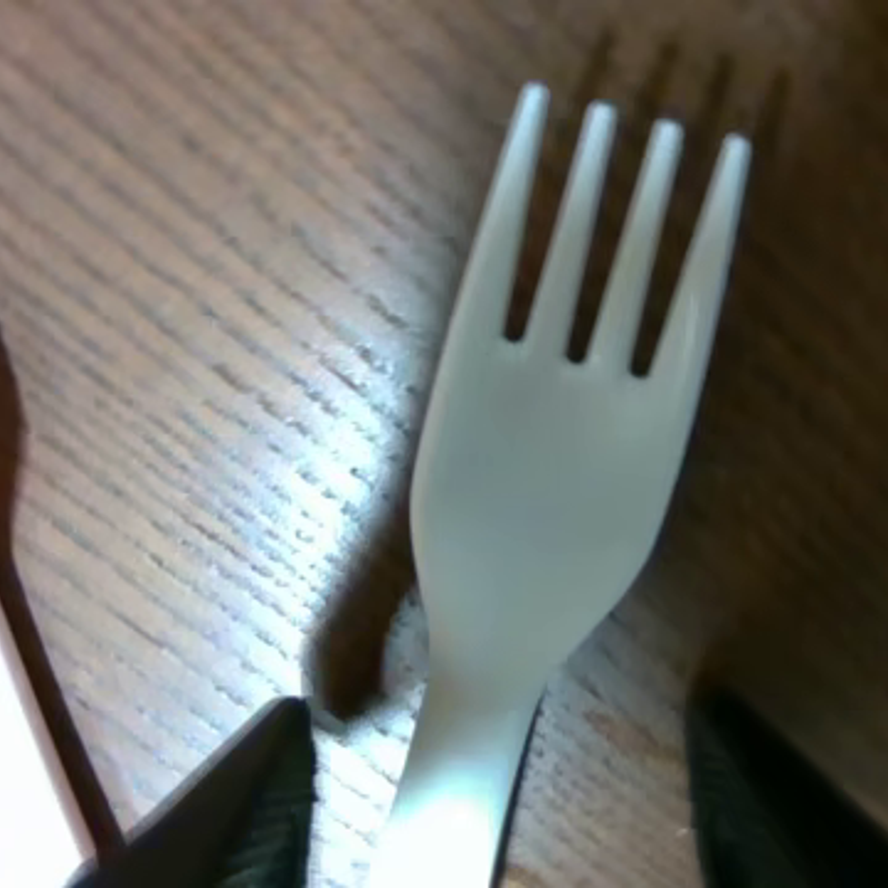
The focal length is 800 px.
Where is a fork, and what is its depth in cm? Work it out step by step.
Position in the image: (553, 445)
Endpoints: (416, 474), (654, 536)
Size in the image = sqrt((654 - 416)^2 + (536 - 474)^2) = 246 px
Real size: about 2.6 cm
Distance = focal length * real size / size in the image = 800 * 2.6 / 246 = 8.5 cm
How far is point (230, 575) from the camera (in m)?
0.10
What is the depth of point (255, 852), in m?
0.07
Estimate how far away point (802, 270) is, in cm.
7.5
